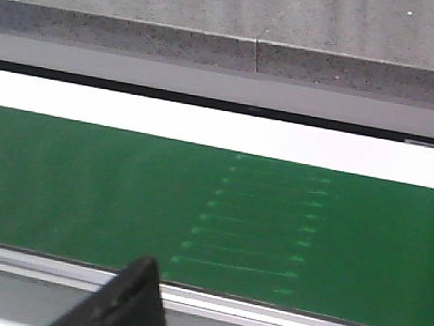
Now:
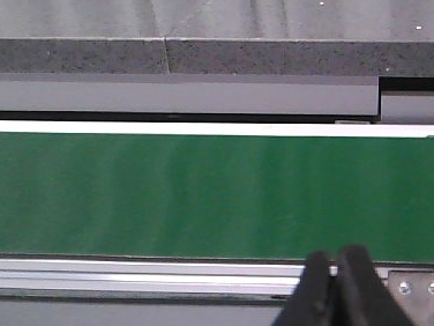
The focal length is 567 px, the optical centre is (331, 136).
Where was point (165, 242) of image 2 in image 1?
[247, 281]
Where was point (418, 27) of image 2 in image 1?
out of view
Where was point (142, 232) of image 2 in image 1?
[228, 266]
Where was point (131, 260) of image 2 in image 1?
[216, 294]
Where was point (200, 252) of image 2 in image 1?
[277, 298]
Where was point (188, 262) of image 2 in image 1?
[266, 306]
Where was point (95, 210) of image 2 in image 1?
[187, 233]
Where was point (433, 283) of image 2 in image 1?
out of view
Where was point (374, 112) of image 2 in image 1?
out of view
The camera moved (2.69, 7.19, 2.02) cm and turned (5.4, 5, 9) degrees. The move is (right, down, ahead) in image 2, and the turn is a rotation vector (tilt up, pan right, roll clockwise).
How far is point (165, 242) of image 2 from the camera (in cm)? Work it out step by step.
Match in image 1: (247, 281)
Lens distortion: small
With the camera's turn undone = (247, 281) rotated by (-5.4, -5, -9) degrees = (222, 358)
Parallax in y = 358 − 242 = 116 px
Pixels from centre = 358 − 136 = 222 px
Depth = (focal length × move down − pixels from centre × move ahead) / parallax = (567 × 7.19 − 222 × 2.02) / 116 = (4076.73 − 448.44) / 116 = 3628.29 / 116 = 31.3 cm
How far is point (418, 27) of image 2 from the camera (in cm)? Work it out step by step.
Match in image 1: out of view, so can't triangulate
Depth ≈ 60.9 cm
